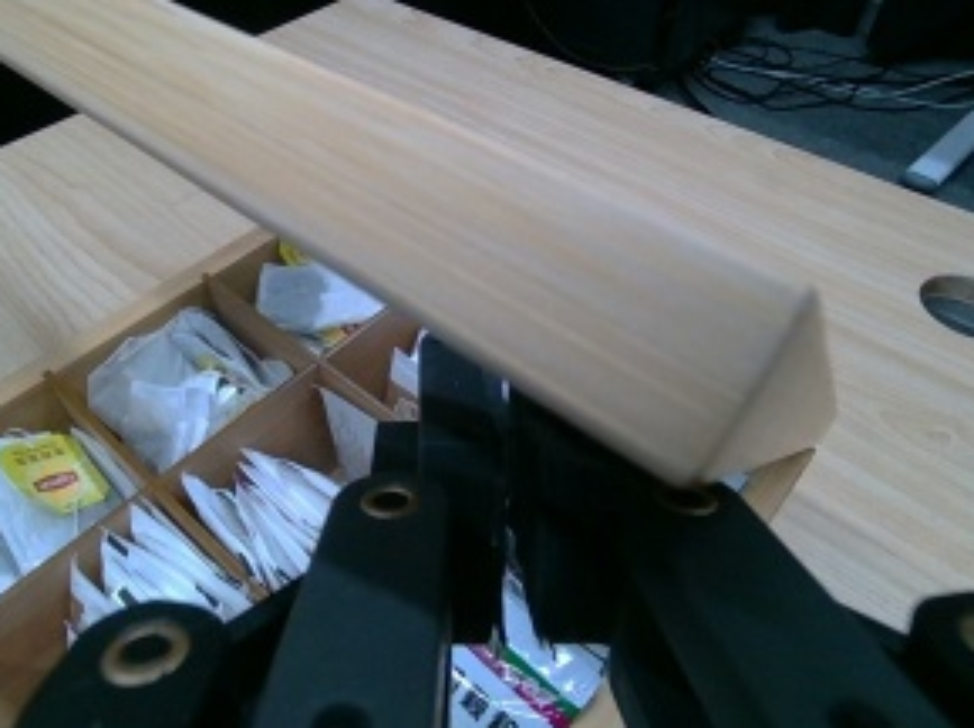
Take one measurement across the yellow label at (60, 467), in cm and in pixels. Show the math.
Physical size ~ 2.3 cm
Edges: (25, 494), (81, 452)
Size in pixels = sqrt((81 - 25)**2 + (494 - 452)**2) = 70 px
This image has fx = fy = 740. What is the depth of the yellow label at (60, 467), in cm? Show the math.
Distance from the camera = focal length * physical size / size in pixels = 740 * 2.3 / 70 = 24.3 cm
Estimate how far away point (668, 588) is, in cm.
6.1
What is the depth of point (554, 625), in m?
0.075
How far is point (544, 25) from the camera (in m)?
1.813
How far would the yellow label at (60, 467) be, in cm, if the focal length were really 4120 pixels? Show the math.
Distance from the camera = focal length * physical size / size in pixels = 4120 * 2.3 / 70 = 135.4 cm
